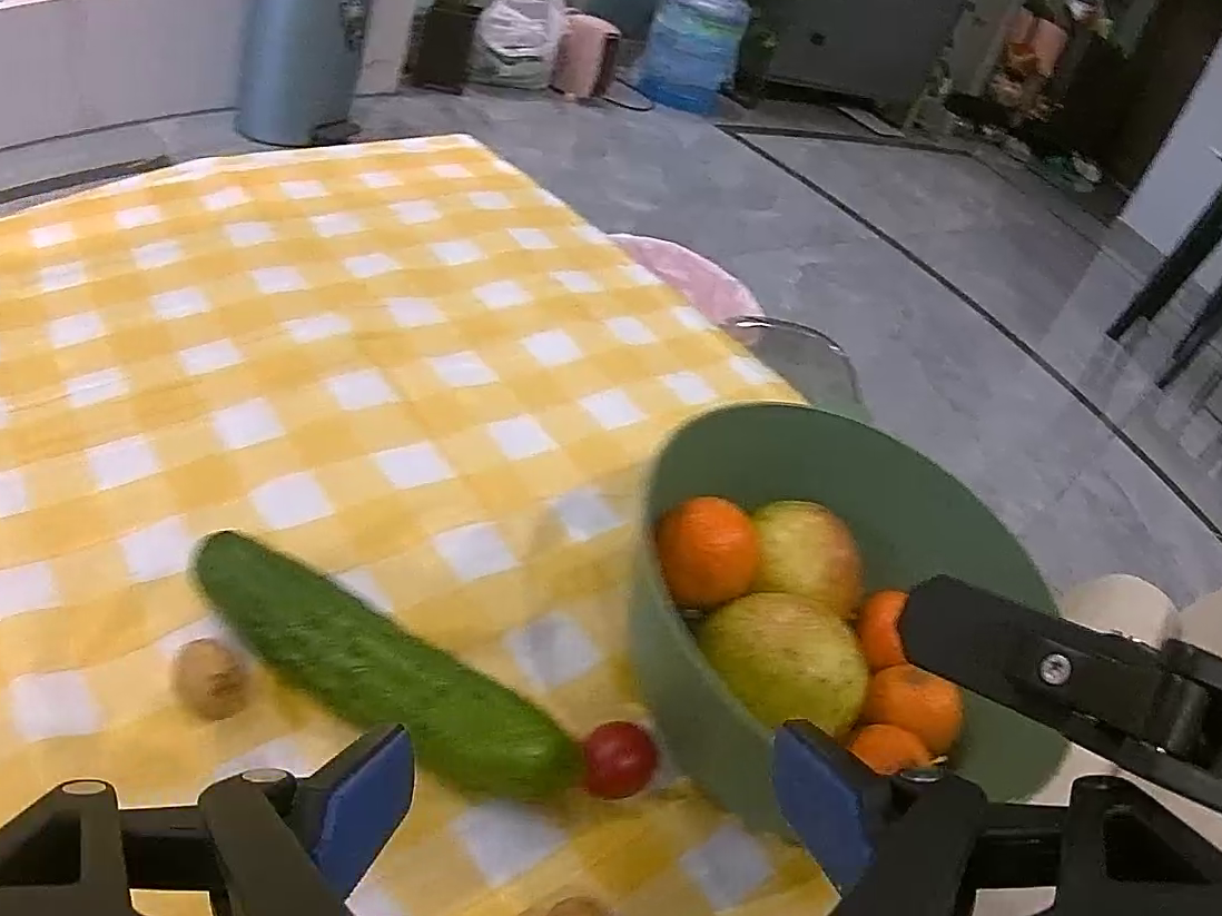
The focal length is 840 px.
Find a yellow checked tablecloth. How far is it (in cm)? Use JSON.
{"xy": [145, 354], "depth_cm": 37.6}
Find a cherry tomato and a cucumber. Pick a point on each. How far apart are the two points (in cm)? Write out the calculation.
Cherry tomato: pixel (620, 760), depth ≈ 28.4 cm
Cucumber: pixel (378, 660), depth ≈ 26.6 cm
Gap in the image plane ≈ 8.8 cm
Depth gap = 28.4 − 26.6 = 1.8 cm
Straight-line distance = √(gap in the image plane² + depth gap²) = √(8.8² + 1.8²) = 9.0 cm
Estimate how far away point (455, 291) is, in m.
0.486
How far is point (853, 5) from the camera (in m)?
2.380
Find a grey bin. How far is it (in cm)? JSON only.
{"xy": [306, 37], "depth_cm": 126.7}
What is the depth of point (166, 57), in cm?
126.9
